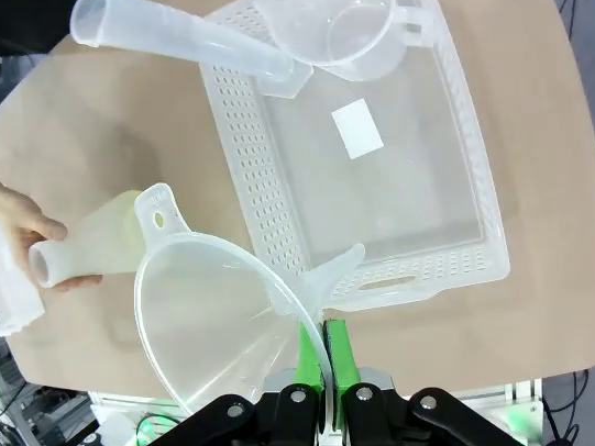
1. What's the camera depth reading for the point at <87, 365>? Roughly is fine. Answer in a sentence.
Seen from the camera, the point at <87, 365> lies at a depth of 64 cm.
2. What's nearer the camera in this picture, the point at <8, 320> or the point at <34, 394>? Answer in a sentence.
Looking at the point at <8, 320> and the point at <34, 394>, what sits nearer the lens is the point at <8, 320>.
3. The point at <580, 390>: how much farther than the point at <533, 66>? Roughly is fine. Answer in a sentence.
The depth gap between the point at <533, 66> and the farther point at <580, 390> is 72 cm.
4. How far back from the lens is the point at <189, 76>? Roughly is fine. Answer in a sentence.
The point at <189, 76> has a depth from the camera of 44 cm.
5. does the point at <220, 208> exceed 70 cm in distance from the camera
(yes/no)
No.
